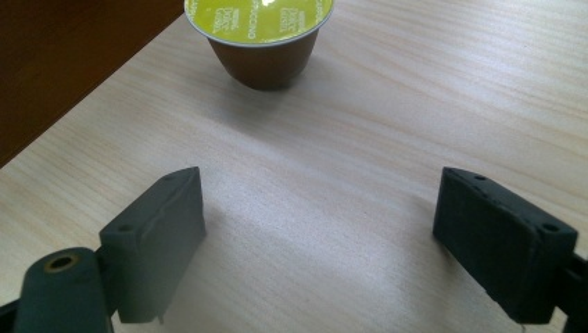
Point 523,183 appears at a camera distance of 112 mm.
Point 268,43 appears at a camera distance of 86 mm.
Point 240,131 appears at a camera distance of 124 mm.
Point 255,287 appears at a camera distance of 96 mm.
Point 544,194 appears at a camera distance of 110 mm.
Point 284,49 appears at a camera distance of 91 mm.
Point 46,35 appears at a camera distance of 112 mm.
